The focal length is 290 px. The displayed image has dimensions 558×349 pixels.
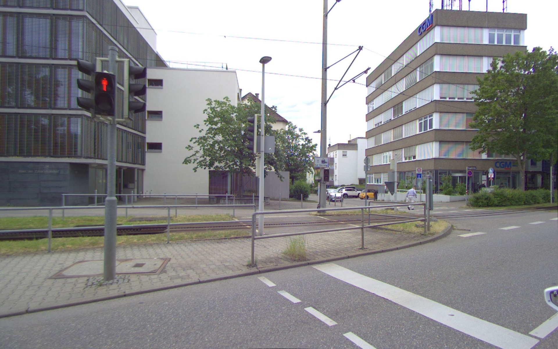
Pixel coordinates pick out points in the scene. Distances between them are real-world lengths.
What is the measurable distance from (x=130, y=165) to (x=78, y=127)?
5189 millimetres

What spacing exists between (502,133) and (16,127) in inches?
1529

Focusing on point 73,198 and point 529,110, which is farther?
point 529,110

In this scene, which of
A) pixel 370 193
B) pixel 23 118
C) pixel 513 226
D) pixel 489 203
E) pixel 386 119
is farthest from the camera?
pixel 386 119

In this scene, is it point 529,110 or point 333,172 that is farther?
point 333,172

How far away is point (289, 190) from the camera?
3025 centimetres

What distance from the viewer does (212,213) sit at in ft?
40.7

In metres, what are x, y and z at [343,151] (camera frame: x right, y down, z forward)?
(14.95, -5.73, 68.91)

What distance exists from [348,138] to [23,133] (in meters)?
66.6

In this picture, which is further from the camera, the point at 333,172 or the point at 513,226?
the point at 333,172

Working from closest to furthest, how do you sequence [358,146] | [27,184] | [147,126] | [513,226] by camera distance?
[513,226] < [27,184] < [147,126] < [358,146]

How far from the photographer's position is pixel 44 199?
14.8 m

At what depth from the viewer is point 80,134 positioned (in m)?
16.4

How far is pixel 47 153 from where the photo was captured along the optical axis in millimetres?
16109

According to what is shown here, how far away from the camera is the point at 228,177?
26049mm

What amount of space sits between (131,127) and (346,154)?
5397 cm

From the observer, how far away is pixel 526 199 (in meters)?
23.8

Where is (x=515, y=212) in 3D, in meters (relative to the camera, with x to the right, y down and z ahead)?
(12.62, 1.85, 15.40)

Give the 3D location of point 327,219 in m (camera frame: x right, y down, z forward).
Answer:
(1.95, 1.72, 12.04)

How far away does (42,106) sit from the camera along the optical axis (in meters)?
16.2

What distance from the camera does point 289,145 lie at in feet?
106

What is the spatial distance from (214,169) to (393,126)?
3070 centimetres

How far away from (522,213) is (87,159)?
2260cm
